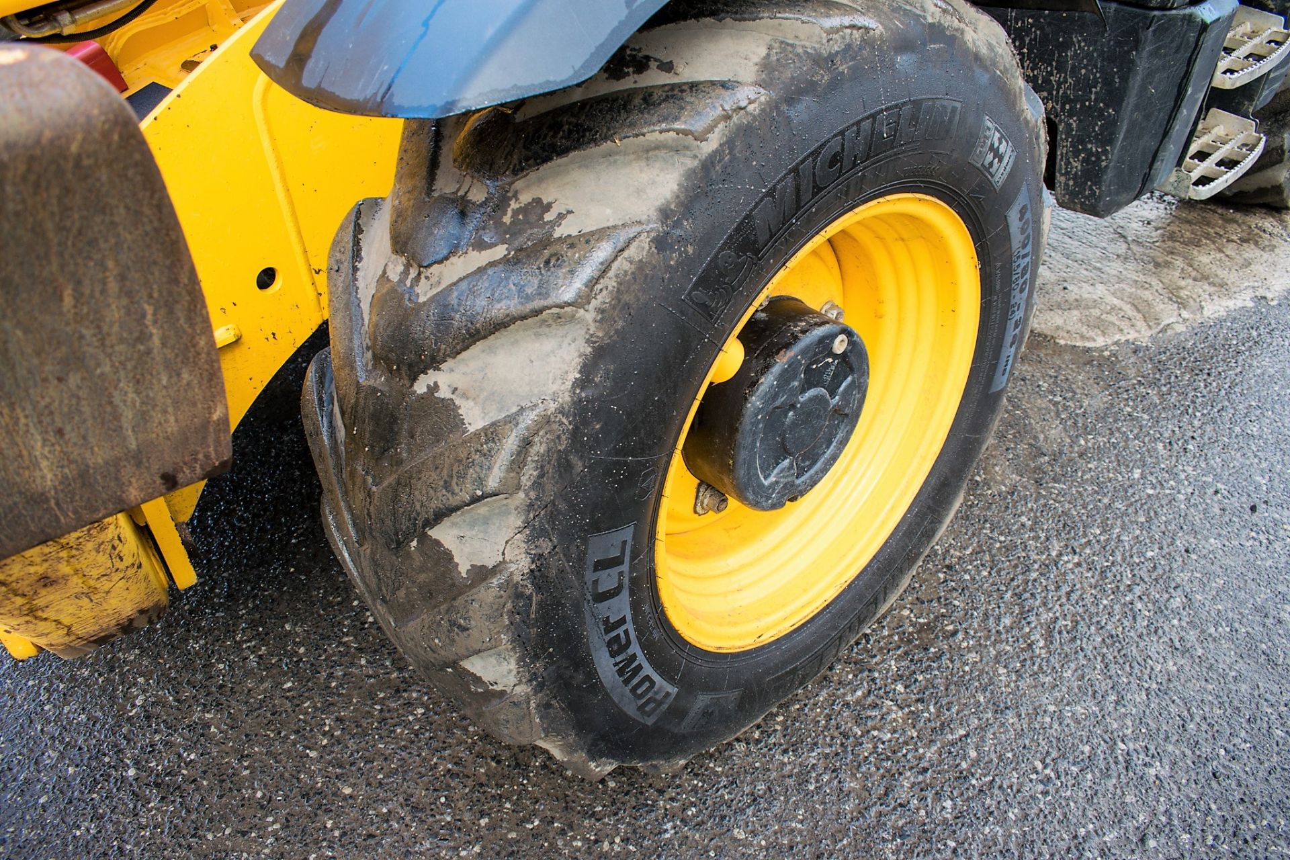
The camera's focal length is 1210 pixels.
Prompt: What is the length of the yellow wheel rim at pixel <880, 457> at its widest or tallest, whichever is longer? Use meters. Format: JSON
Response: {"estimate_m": 0.70}

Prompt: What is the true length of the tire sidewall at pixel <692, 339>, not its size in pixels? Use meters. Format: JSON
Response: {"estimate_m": 0.87}

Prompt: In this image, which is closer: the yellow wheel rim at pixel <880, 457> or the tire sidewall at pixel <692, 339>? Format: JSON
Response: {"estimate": "tire sidewall"}

